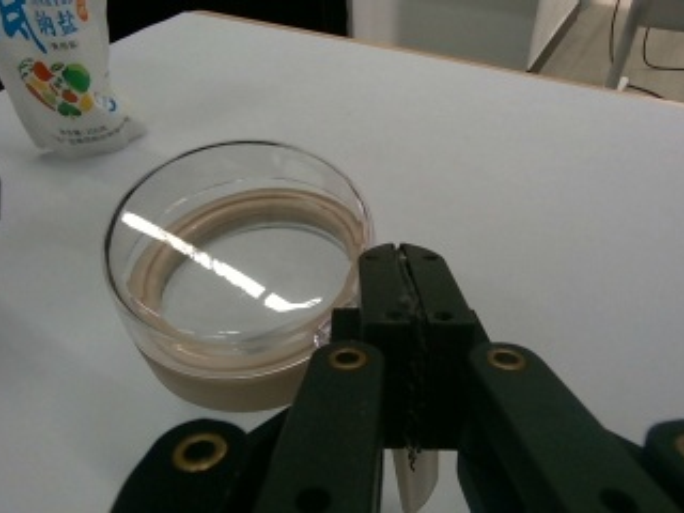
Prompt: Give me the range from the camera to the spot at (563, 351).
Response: Relative to the camera, the spot at (563, 351) sits at a depth of 8.6 inches.

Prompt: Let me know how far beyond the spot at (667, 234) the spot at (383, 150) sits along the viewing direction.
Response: Seen from the camera, the spot at (383, 150) lies further off than the spot at (667, 234) by about 3.3 inches.

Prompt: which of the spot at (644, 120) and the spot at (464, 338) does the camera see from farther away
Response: Between the spot at (644, 120) and the spot at (464, 338), the more distant from the lens is the spot at (644, 120).

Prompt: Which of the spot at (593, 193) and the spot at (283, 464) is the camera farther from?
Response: Of the spot at (593, 193) and the spot at (283, 464), the one sitting further away is the spot at (593, 193).

